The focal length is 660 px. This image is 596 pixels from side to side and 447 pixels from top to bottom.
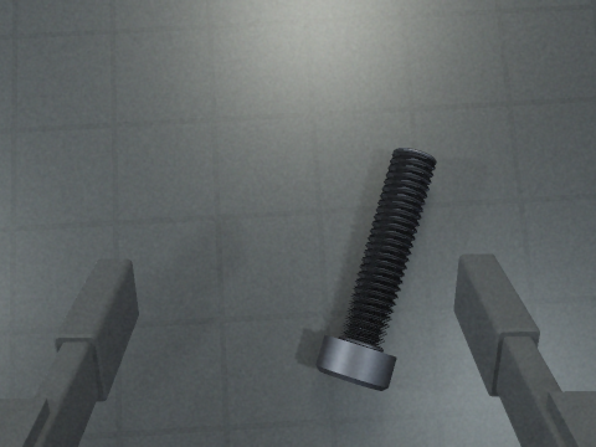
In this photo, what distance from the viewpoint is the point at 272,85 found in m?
0.31

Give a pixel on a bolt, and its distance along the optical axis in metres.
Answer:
(380, 275), 0.269 metres

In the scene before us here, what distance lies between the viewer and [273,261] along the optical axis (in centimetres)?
29.3

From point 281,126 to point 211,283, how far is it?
0.257 feet

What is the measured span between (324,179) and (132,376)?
121 millimetres

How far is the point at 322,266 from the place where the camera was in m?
0.29

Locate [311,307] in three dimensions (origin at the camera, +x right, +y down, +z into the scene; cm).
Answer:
(0.6, 3.7, 29.0)

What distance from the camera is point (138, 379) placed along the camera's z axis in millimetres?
284

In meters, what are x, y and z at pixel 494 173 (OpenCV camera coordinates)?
(0.090, -0.023, 0.301)

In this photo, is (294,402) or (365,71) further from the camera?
(365,71)

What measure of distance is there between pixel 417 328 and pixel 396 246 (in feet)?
0.14

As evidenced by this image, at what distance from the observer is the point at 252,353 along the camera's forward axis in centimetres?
28.6

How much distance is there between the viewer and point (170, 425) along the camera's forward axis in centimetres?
28.1

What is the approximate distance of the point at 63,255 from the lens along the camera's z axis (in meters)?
0.29

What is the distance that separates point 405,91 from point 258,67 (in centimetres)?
6.9

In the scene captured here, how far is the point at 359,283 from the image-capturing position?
0.27 meters
